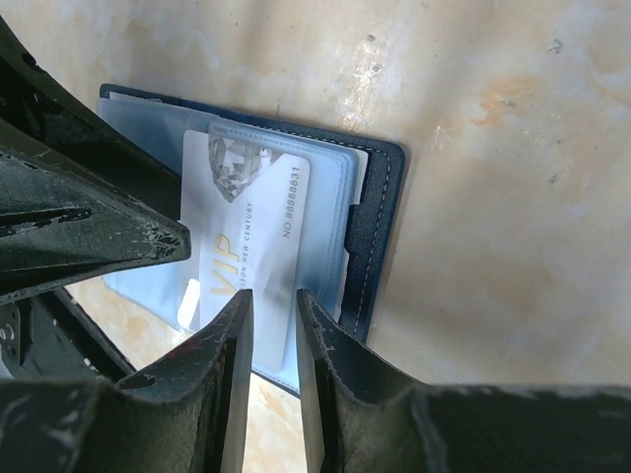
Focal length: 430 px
3D distance between the spot at pixel (479, 68) and the spot at pixel (335, 20) (centimetres): 4.6
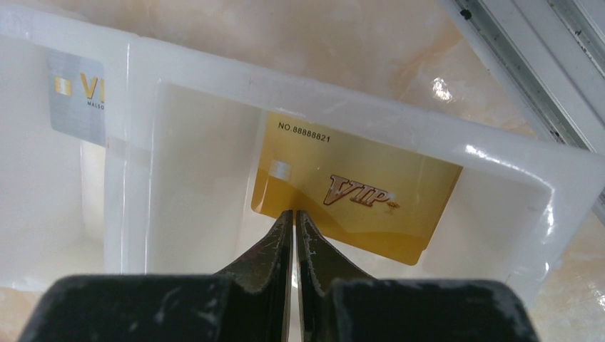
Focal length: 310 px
3D distance between the spot at pixel (172, 235) and the spot at pixel (394, 124) (centimetres): 9.2
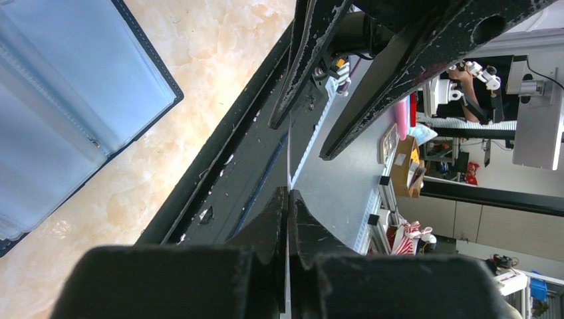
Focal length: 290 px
3D distance between the spot at pixel (469, 225) and the spot at pixel (541, 264) (centimetres): 72.2
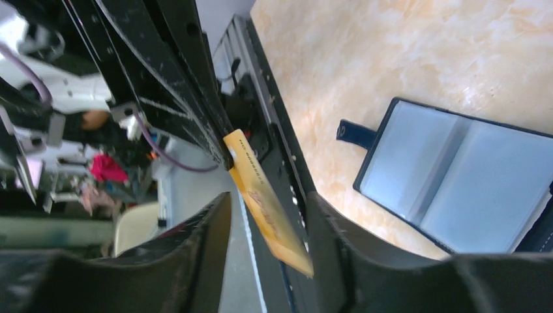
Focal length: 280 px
3D distance between the spot at pixel (108, 35) and the spot at pixel (123, 186) (centimetres): 347.0
